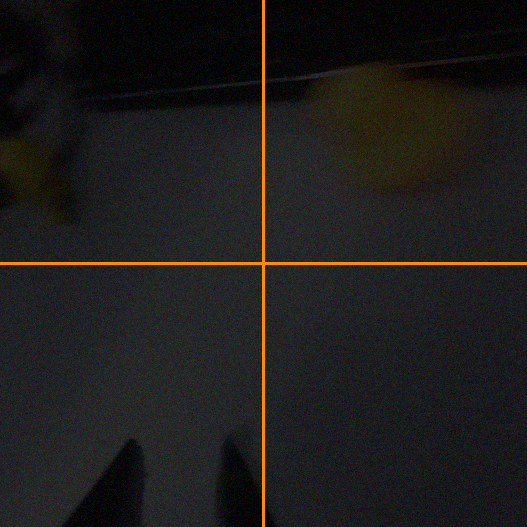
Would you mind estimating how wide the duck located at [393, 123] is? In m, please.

0.069

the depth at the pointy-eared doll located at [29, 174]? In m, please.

0.277

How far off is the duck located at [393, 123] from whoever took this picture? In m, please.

0.199

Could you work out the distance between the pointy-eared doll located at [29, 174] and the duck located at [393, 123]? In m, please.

0.175

